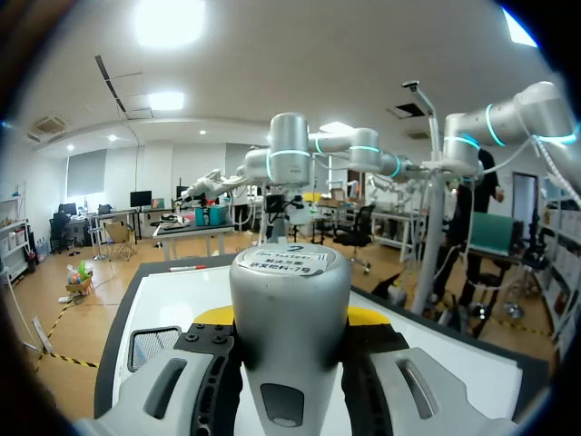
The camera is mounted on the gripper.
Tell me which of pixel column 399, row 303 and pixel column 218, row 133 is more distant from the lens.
pixel column 218, row 133
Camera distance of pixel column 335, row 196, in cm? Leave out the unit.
445
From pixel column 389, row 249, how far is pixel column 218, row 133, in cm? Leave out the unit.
458
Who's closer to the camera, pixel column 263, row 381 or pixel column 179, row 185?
pixel column 263, row 381
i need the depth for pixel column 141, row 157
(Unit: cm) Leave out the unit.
352
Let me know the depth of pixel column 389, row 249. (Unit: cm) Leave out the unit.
346
